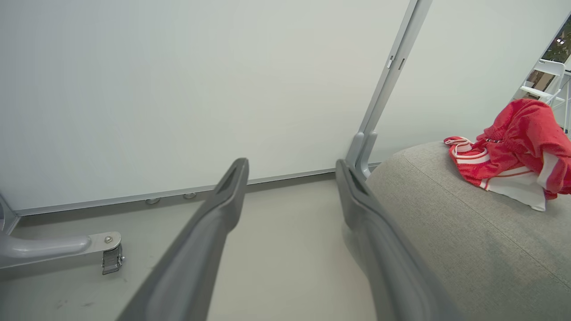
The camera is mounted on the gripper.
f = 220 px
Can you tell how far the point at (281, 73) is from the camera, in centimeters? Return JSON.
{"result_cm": 53.3}
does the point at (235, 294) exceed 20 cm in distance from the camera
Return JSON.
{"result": true}
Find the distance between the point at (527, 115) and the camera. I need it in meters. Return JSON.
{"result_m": 0.344}
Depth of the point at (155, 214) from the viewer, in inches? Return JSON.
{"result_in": 24.2}
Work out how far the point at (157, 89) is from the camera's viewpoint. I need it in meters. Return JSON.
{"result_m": 0.440}
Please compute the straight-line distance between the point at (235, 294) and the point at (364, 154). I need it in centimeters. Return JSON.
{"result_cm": 63.3}
